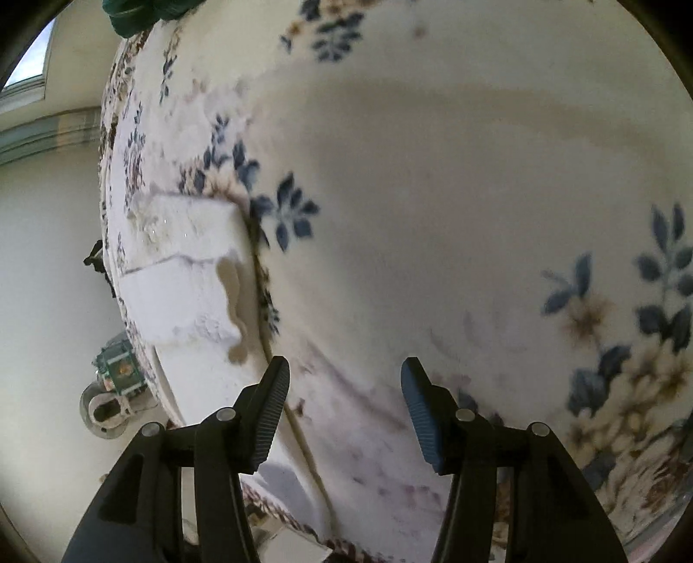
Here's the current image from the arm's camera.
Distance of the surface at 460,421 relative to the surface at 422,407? 1.6 centimeters
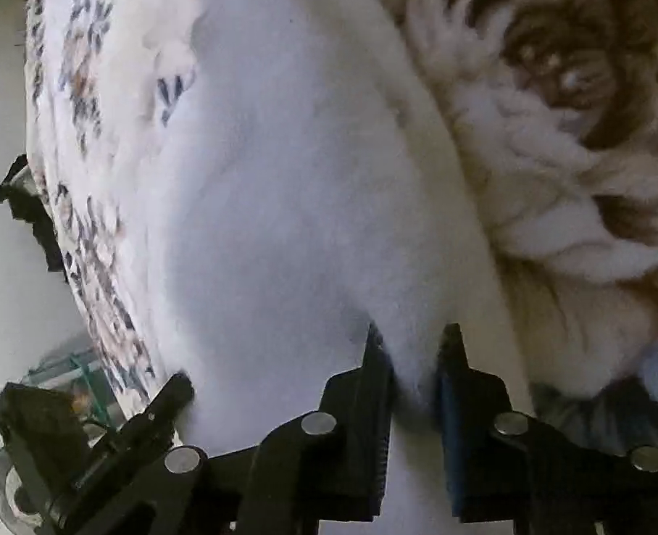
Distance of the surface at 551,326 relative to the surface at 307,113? 10.8 centimeters
